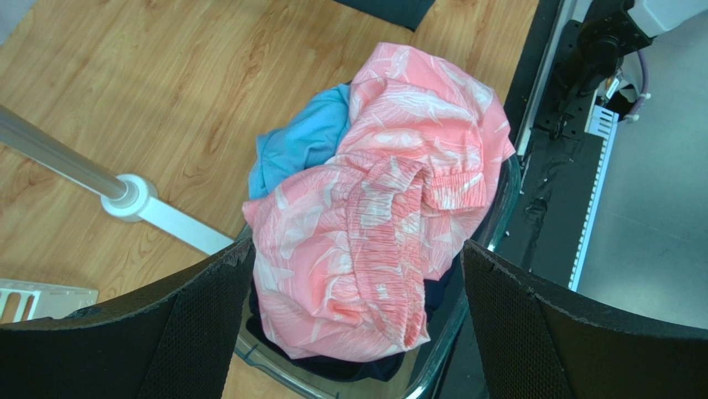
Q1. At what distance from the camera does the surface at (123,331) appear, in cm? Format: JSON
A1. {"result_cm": 6.6}

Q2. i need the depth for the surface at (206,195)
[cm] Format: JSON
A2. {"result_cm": 47.9}

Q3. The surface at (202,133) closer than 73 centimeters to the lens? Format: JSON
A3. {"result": true}

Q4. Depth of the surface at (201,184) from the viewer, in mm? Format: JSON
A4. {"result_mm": 482}

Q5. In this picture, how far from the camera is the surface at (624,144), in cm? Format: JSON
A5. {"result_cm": 52.4}

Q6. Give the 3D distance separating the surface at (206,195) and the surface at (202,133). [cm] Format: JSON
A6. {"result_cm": 9.0}

